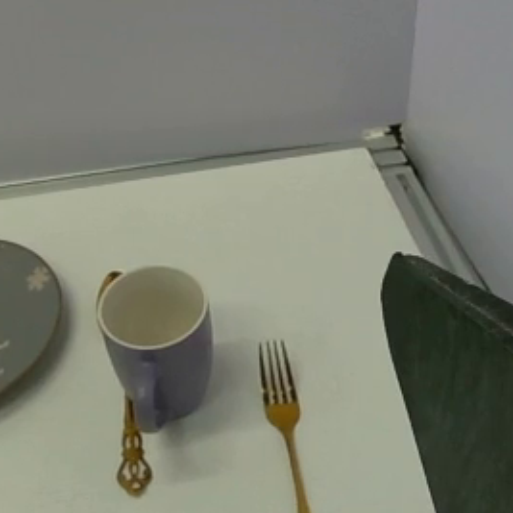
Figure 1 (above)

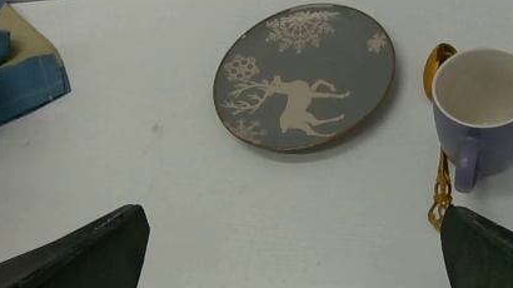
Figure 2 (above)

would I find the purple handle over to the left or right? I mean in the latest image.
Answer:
right
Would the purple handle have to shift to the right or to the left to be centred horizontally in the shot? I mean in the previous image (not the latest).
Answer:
right
